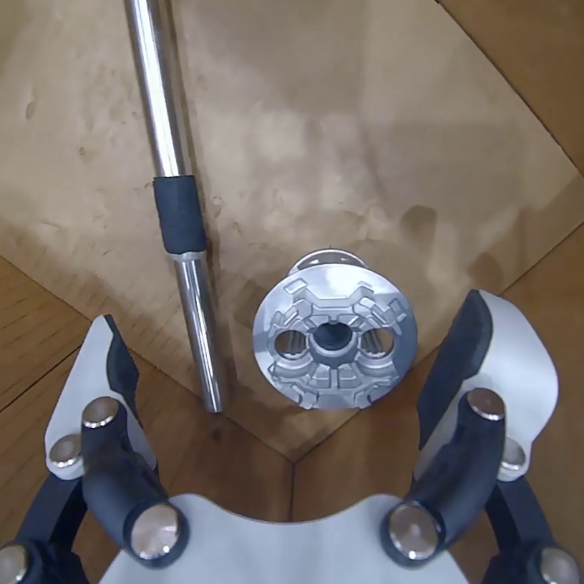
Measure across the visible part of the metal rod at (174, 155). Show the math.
Actual size ≈ 1.6 cm
Edges: (153, 159), (191, 153)
Size in the image = sqrt((191 - 153)^2 + (159 - 153)^2) = 38 px
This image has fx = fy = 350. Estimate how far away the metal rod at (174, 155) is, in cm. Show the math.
Distance from the camera = focal length * actual size / size in the image = 350 * 1.6 / 38 = 14.7 cm
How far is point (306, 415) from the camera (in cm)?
21.2
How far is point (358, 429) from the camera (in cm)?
19.8
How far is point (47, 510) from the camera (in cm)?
7.2
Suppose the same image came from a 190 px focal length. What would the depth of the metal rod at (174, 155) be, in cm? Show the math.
Distance from the camera = focal length * actual size / size in the image = 190 * 1.6 / 38 = 8.0 cm
